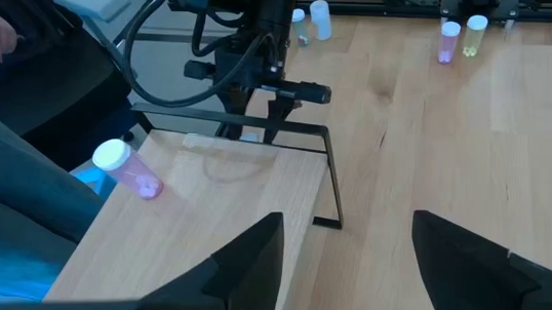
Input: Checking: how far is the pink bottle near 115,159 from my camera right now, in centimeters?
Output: About 25.7 cm
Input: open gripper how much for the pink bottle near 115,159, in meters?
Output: About 0.028 m
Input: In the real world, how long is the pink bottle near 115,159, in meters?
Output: About 0.065 m
